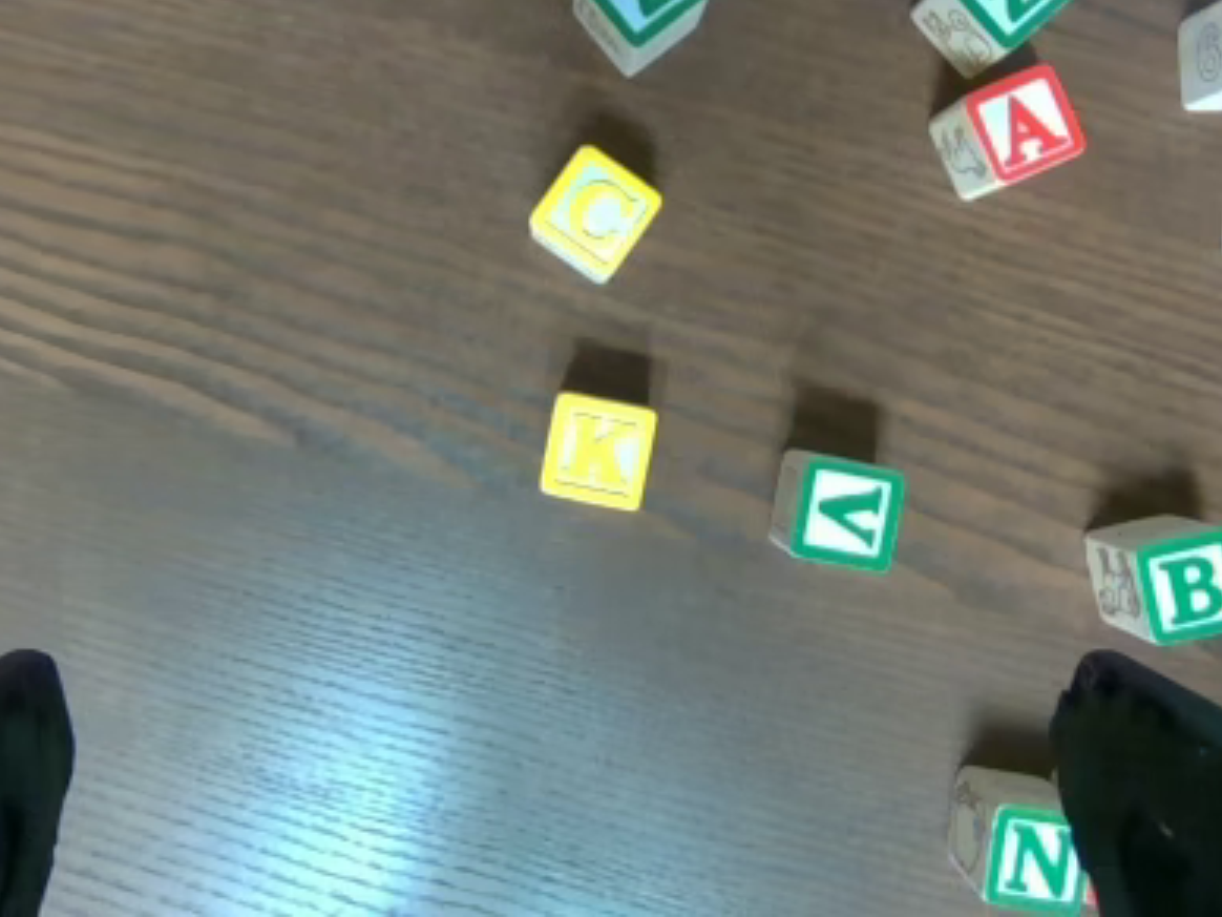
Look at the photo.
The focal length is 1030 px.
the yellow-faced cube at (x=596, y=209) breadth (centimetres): 3
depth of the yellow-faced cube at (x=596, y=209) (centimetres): 30
